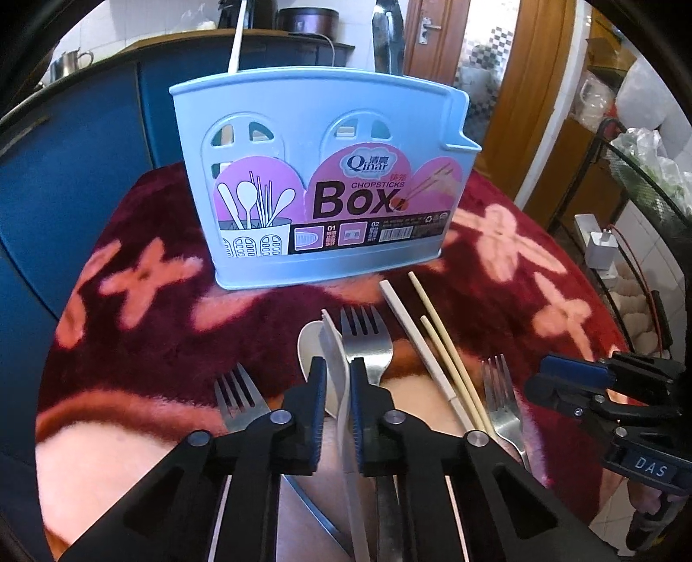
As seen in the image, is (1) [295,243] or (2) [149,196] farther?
(2) [149,196]

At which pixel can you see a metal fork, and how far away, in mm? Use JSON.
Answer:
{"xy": [368, 342], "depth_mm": 141}

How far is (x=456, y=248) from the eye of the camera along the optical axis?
22.7cm

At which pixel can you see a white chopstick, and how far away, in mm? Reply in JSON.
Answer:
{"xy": [415, 337], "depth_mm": 154}

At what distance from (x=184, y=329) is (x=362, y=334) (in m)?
0.11

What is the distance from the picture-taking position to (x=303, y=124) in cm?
10.8

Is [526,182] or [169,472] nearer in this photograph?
[169,472]

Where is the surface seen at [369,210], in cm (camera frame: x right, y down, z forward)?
(1.8, -5.3, 15.9)

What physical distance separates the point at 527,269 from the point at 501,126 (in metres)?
1.40

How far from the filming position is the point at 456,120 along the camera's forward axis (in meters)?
0.16

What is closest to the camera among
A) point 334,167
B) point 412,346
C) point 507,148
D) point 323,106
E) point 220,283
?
point 323,106

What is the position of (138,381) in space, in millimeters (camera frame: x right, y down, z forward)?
(-121, 51, 121)

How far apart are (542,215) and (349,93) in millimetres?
1463

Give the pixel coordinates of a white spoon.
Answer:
(333, 368)

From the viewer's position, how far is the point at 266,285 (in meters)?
0.18

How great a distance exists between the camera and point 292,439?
7.3 cm

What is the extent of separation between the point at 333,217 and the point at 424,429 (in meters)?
0.12

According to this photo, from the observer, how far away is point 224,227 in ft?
0.47

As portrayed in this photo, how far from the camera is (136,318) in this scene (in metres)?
0.15

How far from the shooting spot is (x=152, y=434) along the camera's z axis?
0.338ft
